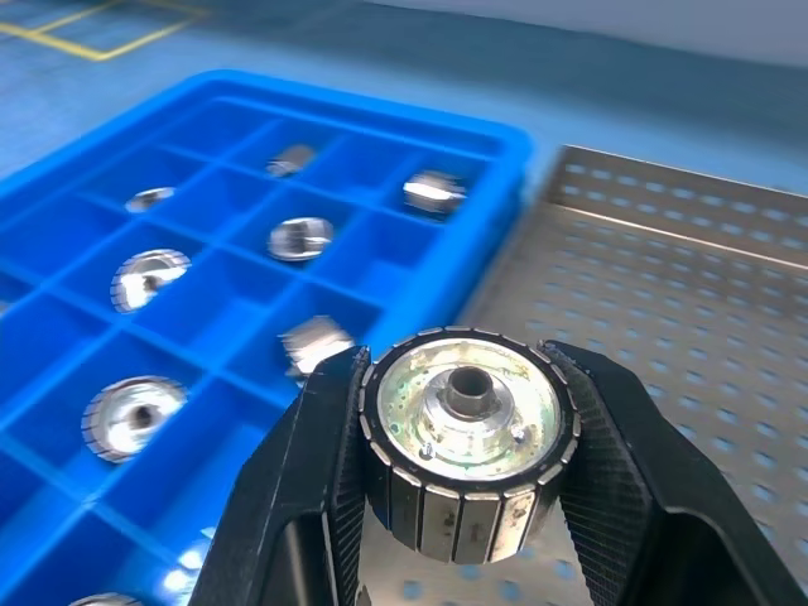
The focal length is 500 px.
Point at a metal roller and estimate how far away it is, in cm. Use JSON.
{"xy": [470, 422], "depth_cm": 7.4}
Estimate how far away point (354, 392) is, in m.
0.08
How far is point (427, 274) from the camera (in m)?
0.22
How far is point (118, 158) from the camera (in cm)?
29.8
